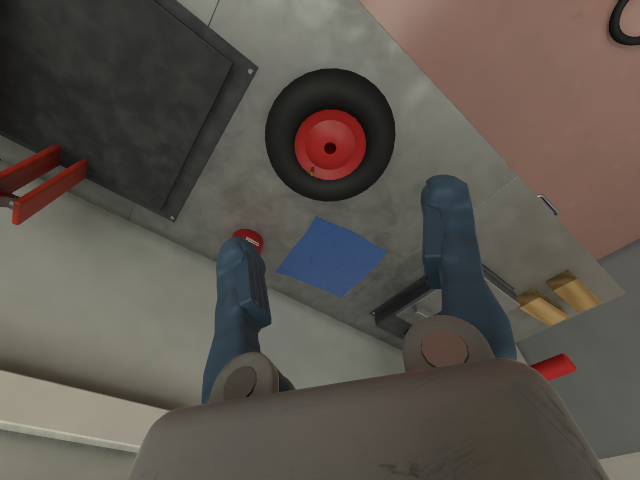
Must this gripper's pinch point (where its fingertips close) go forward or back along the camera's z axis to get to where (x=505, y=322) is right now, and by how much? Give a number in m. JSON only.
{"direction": "back", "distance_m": 0.061}

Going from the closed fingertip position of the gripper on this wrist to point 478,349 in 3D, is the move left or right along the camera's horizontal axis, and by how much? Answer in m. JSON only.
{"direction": "right", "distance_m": 0.026}

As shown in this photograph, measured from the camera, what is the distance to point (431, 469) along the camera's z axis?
0.116ft

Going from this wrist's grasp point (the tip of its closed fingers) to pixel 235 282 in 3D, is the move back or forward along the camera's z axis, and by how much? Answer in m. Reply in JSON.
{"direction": "back", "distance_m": 0.017}

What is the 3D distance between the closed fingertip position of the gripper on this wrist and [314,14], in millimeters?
501

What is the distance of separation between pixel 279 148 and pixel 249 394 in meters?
0.518

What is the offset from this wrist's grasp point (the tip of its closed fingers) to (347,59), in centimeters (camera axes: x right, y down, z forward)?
(4.3, -31.9, 37.9)

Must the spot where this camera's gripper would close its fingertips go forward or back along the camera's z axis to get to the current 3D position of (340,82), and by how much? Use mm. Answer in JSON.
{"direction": "forward", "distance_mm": 347}

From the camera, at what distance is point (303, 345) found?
0.828 meters

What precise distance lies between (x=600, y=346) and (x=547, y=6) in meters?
1.988

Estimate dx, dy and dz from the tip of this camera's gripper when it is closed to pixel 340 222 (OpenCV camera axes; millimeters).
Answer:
(47, -40, 607)

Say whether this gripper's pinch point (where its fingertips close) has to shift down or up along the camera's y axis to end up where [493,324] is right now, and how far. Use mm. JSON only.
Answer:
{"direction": "down", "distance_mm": 24}

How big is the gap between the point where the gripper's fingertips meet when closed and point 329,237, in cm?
63.8

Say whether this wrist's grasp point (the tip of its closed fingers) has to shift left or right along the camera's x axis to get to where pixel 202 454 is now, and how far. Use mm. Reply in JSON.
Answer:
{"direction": "left", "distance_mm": 26}

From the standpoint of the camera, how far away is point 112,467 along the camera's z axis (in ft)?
1.436

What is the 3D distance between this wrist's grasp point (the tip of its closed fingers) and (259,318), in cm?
4.9

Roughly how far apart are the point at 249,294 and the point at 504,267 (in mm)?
936

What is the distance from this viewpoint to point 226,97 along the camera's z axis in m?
0.539

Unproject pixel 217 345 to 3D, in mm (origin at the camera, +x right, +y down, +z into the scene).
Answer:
(-32, 32, 86)

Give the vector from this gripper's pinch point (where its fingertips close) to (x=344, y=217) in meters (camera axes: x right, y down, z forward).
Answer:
(0.057, -0.052, 0.597)
